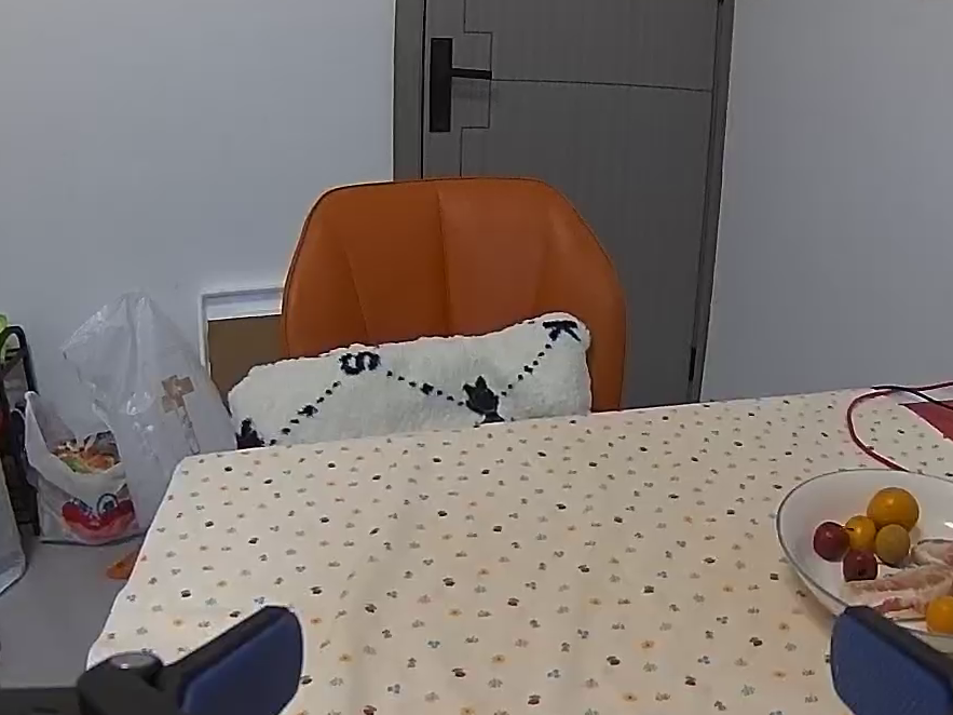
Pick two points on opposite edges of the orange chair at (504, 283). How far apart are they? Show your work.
Physical size ≈ 46.1 cm
Edges: (295, 247), (626, 305)
Size in pixels = √((626 − 295)² + (305 − 247)²) = 336 px
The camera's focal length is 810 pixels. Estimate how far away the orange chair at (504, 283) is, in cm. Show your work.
Depth = focal length × physical size / size in pixels = 810 × 46.1 / 336 = 111.1 cm
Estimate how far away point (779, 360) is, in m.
1.962
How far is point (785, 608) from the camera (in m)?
0.495
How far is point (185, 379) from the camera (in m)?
1.712
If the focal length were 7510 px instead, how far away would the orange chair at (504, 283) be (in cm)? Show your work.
Depth = focal length × physical size / size in pixels = 7510 × 46.1 / 336 = 1030.4 cm
